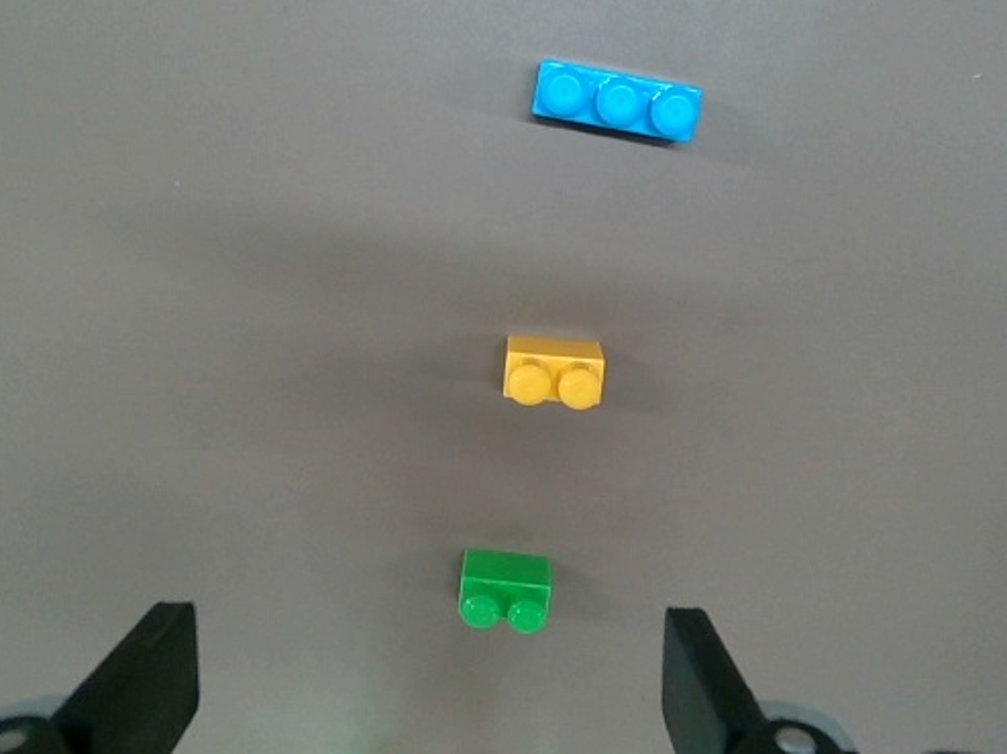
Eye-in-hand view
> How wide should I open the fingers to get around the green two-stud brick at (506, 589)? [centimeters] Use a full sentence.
The width of the green two-stud brick at (506, 589) is 6.5 centimeters.
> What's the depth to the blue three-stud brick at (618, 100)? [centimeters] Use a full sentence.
Looking through the camera, the blue three-stud brick at (618, 100) is about 44.3 centimeters away.
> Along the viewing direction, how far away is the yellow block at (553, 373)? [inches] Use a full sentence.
Along the camera's viewing axis, the yellow block at (553, 373) is 19.6 inches out.
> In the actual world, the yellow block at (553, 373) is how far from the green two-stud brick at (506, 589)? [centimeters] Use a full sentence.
Measured in 3D, the distance from the yellow block at (553, 373) to the green two-stud brick at (506, 589) is 16.5 centimeters.
